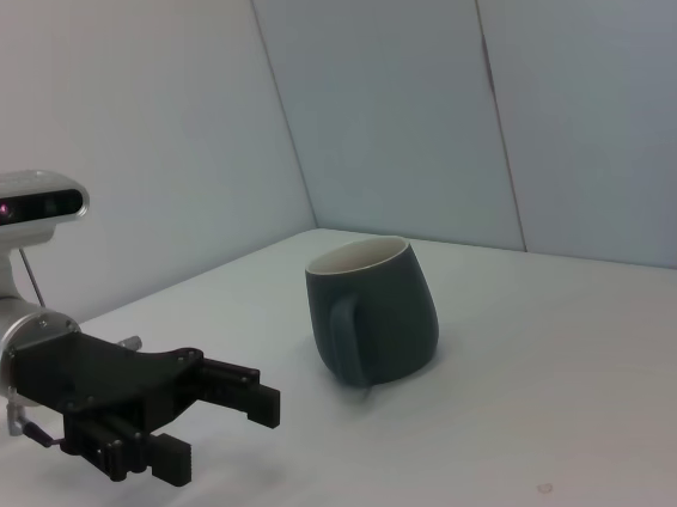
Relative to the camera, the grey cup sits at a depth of twenty inches.
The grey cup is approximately three inches in width.
